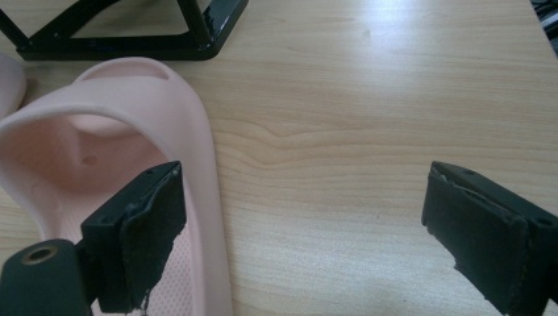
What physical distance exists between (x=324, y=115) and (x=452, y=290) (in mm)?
132

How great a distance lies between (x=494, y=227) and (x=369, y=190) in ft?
0.347

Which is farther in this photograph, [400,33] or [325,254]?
[400,33]

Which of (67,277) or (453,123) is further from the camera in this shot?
(453,123)

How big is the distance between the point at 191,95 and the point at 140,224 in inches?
6.40

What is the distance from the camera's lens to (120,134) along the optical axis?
0.205 m

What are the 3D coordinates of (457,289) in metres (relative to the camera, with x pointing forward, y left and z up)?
(0.135, -0.085, -0.062)

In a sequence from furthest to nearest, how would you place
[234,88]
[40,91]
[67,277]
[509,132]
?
[40,91]
[234,88]
[509,132]
[67,277]

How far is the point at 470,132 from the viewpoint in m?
0.185

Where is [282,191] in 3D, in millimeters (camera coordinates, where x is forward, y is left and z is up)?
(181, -2, -21)

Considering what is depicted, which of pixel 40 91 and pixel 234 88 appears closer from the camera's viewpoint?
pixel 234 88

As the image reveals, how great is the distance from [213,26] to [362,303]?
28.0cm

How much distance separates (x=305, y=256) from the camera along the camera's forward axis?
155 millimetres

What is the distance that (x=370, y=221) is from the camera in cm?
16.1

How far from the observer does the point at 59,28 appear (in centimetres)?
36.5

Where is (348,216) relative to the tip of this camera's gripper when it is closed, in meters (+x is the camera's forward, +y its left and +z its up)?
(0.052, -0.031, -0.027)

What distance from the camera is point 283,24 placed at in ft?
0.980

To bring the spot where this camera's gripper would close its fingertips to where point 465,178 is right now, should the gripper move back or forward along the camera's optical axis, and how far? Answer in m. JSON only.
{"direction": "back", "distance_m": 0.033}

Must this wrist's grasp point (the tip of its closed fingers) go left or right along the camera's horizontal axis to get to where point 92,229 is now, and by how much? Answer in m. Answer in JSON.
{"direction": "left", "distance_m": 0.048}

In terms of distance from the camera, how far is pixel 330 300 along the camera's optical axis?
5.53 inches

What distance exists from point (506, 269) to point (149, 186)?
0.293ft

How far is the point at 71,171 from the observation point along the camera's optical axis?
0.185 metres

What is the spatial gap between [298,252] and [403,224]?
0.060m

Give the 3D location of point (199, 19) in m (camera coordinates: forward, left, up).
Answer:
(0.260, 0.072, 0.126)

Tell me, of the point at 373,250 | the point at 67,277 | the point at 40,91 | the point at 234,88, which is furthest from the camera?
the point at 40,91

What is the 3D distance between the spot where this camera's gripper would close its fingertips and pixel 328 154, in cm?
8.4

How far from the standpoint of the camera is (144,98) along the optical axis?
0.160 meters
